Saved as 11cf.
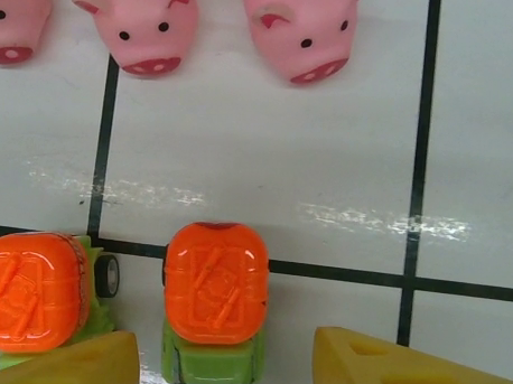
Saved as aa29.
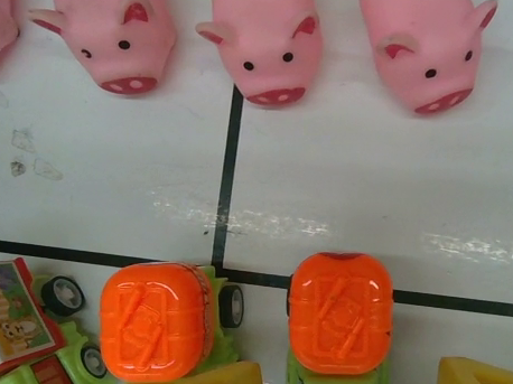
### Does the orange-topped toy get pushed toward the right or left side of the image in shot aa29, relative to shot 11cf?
right

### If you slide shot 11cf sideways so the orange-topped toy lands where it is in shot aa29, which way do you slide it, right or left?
right

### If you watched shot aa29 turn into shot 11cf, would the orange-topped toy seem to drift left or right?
left

